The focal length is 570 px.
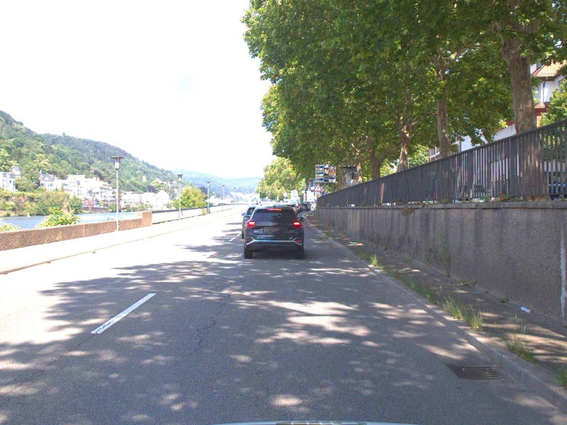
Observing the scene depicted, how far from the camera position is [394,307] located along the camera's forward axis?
8885 millimetres

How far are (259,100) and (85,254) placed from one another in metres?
39.4

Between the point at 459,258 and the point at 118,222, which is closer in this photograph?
the point at 459,258

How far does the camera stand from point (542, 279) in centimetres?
767

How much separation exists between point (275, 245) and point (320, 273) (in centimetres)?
327

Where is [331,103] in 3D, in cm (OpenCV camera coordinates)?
(243, -523, 2887)

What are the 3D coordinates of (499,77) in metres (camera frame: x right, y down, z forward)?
(7.69, -4.58, 20.26)

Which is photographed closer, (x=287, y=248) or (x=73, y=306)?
(x=73, y=306)

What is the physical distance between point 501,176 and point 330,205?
33409 mm

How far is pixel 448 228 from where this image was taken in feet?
39.2

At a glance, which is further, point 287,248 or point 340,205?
point 340,205

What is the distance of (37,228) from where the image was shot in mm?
23036

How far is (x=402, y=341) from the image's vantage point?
6.61 meters

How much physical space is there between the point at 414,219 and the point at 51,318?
9870 mm

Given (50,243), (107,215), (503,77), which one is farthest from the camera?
(107,215)

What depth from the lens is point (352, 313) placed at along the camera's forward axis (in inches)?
330

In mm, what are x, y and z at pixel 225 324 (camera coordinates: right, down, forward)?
(-751, 1397, 7473)

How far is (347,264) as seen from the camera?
15.2m

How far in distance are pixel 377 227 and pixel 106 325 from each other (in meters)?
14.7

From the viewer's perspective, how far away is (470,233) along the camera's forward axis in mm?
10582

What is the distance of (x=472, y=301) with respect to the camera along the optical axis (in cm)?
869

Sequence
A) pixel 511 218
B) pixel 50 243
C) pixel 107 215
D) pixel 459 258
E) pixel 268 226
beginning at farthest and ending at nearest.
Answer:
pixel 107 215
pixel 50 243
pixel 268 226
pixel 459 258
pixel 511 218

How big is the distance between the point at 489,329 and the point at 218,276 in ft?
22.1
